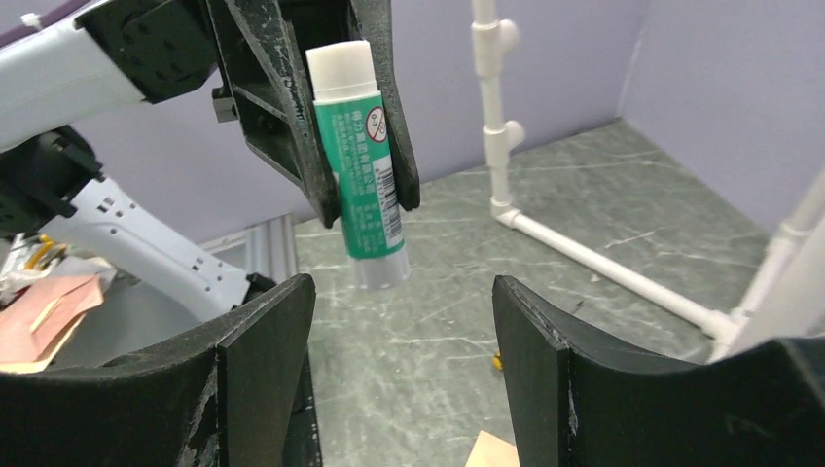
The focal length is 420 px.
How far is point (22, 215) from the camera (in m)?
0.357
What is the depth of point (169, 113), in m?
0.634
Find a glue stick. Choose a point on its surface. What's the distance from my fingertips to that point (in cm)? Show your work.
Where the fingertips would meet: pixel (403, 284), depth ≈ 14.9 cm
Glue stick: pixel (350, 116), depth ≈ 11.7 cm
Forward = object depth − fingertip depth = 11.7 − 14.9 = -3.2 cm
Right of the fingertips ≈ -1.3 cm
Down from the fingertips ≈ -5.0 cm
Straight-line distance = √(forward² + right² + down²) = √((-3.2)² + (-1.3)² + (-5.0)²) = 6.1 cm
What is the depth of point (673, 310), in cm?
56.3
